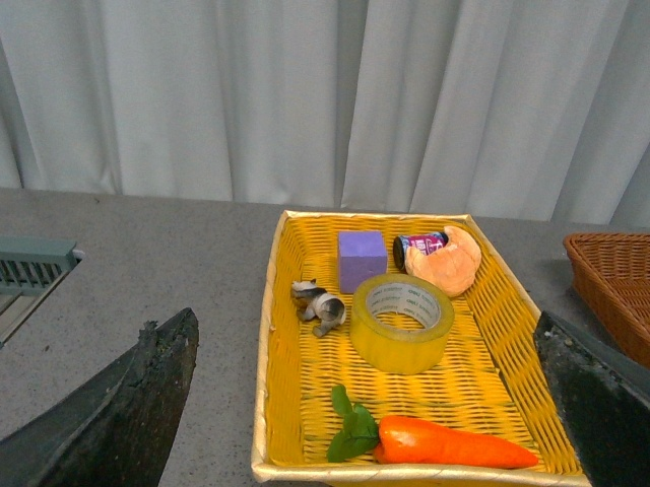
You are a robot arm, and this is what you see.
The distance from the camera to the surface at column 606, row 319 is 48 centimeters.
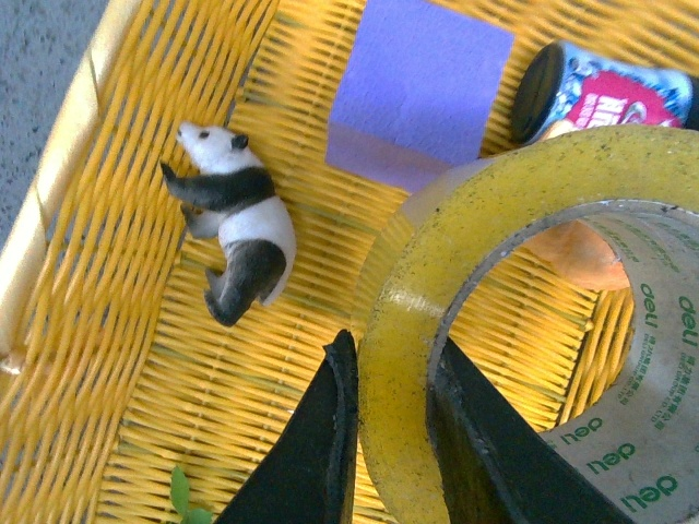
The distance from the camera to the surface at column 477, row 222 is 8 centimeters.
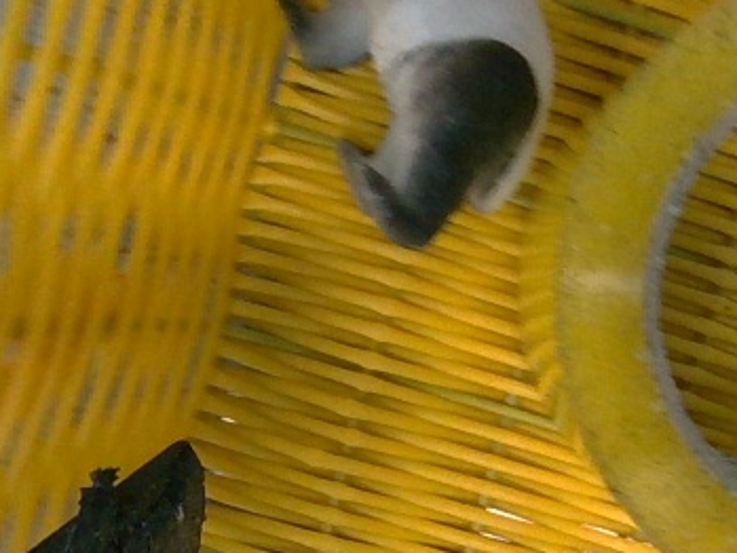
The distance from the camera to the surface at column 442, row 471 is 18 centimeters.
